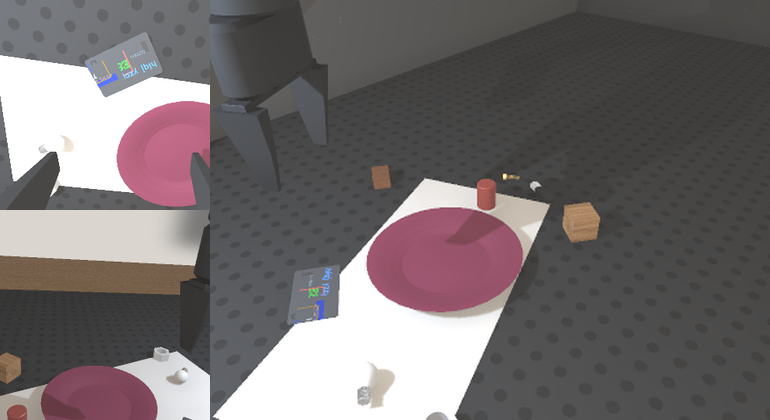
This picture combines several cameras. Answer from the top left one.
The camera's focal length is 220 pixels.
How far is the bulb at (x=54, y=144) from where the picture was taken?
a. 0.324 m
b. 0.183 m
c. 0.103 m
a.
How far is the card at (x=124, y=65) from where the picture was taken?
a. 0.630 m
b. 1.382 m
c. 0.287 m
c.
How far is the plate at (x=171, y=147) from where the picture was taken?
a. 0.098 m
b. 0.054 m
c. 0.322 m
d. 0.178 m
c.
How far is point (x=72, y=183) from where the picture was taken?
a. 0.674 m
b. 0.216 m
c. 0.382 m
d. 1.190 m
c.
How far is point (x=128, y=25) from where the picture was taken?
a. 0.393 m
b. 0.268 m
b.
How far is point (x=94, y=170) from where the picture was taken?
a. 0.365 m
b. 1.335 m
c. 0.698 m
a.
